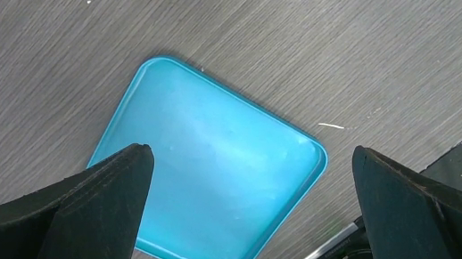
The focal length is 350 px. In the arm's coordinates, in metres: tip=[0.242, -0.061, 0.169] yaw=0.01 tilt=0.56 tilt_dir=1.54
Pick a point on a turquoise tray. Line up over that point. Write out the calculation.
Turquoise tray: at (234, 169)
Going straight down, the gripper lands at: (247, 73)
Error right in the picture: about -0.013 m
Error up in the picture: about -0.092 m
Picture right, in the arm's axes = (cos(yaw), sin(yaw)) = (cos(0.01), sin(0.01)) = (1.000, 0.010)
Picture up, in the arm's axes = (-sin(yaw), cos(yaw)) = (-0.010, 1.000)
Move = error right * picture right + error up * picture up = -0.013 * (1.000, 0.010) + (-0.092) * (-0.010, 1.000) = (-0.012, -0.092) m
Goal = tip + move = (0.242, -0.061) + (-0.012, -0.092) = (0.230, -0.153) m
Length of the move = sqrt((-0.012)^2 + (-0.092)^2) = 0.093 m
Lined up already (within 0.02 m)? 0.093 >= 0.02, so no
